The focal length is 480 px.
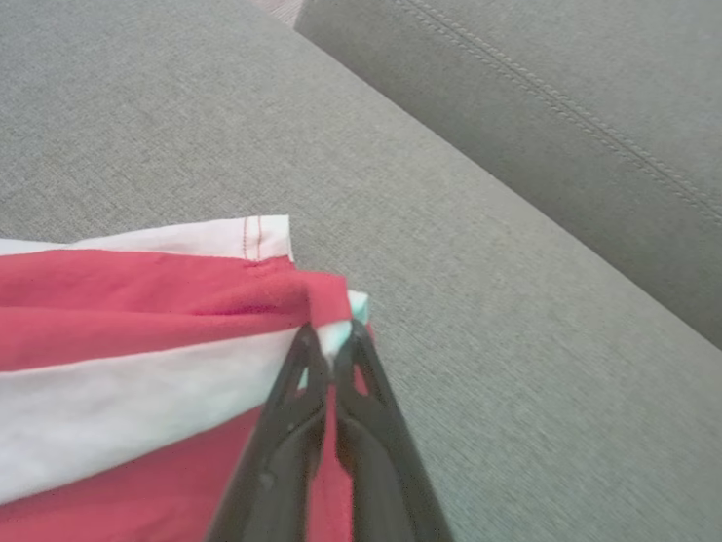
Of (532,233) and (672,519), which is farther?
(532,233)

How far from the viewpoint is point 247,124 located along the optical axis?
0.24 meters

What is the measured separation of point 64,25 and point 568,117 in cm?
32.3

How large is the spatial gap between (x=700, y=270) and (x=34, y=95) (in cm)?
42.3

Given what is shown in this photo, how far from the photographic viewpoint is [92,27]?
0.26 metres

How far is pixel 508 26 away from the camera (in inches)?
14.35

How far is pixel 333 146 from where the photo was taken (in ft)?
0.81

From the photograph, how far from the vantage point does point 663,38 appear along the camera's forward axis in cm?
36.9

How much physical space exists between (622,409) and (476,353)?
0.07m

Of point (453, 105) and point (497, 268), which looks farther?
point (453, 105)

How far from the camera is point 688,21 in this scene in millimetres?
379

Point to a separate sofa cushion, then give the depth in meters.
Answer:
(675, 102), 0.351 meters

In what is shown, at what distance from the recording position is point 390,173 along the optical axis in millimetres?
248

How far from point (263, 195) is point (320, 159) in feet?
0.12

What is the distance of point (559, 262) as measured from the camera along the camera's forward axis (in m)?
0.24

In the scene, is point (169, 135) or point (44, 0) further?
point (44, 0)

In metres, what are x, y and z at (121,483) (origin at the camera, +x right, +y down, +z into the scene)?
(-0.078, 0.070, 0.148)

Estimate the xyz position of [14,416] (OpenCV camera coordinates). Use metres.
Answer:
(-0.108, 0.045, 0.139)
